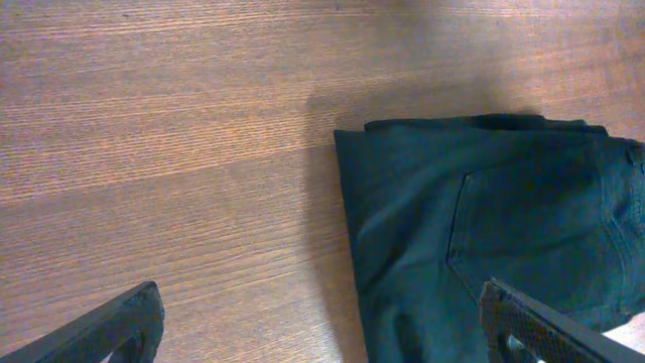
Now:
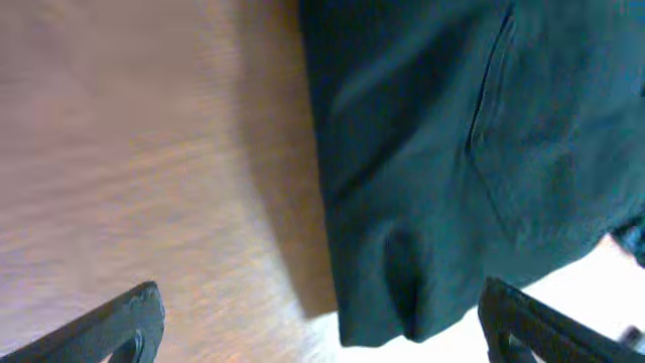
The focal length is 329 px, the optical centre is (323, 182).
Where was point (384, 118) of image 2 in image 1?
[389, 241]
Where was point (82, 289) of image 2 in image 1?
[218, 331]
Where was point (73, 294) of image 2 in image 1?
[214, 333]
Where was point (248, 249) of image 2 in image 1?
[309, 318]
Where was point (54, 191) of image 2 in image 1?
[214, 274]
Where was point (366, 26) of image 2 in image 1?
[378, 190]
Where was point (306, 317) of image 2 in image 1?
out of view
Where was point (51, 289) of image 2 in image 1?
[205, 328]
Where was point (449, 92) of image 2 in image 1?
[429, 226]
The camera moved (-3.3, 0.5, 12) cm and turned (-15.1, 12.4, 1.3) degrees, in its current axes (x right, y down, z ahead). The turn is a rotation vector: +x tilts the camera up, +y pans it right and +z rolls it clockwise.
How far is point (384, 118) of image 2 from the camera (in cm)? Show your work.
Same point in image 1: (389, 241)
Lens distortion: small
Corrected for the turn = (389, 241) rotated by (15.1, -12.4, -1.3) degrees = (317, 152)
Parallax in x = 317 - 384 = -67 px
Pixels from centre = 317 - 323 = -6 px
Depth = (focal length · move right - pixels from centre · move ahead) / parallax = (329 · (-3.3) - (-6) · 12) / (-67) = (-1085.7 - (-72)) / (-67) = -1013.7 / (-67) = 15.1 cm
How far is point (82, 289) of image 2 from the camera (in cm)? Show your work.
Same point in image 1: (218, 331)
Lens distortion: small
Corrected for the turn = (218, 331) rotated by (15.1, -12.4, -1.3) degrees = (148, 247)
Parallax in x = 148 - 82 = 66 px
Pixels from centre = 148 - 323 = -175 px
Depth = (focal length · move right - pixels from centre · move ahead) / parallax = (329 · (-3.3) - (-175) · 12) / 66 = (-1085.7 - (-2100)) / 66 = 1014.3 / 66 = 15.4 cm
